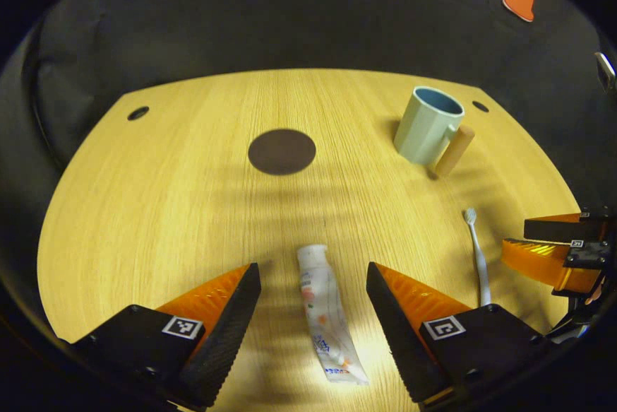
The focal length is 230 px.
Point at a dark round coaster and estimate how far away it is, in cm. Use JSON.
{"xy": [281, 150], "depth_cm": 30.5}
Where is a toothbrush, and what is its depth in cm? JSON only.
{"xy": [469, 213], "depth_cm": 24.0}
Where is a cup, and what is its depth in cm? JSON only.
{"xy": [435, 118], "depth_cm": 23.5}
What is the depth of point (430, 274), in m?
0.197
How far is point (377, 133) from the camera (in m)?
0.340
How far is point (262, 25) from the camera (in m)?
0.378
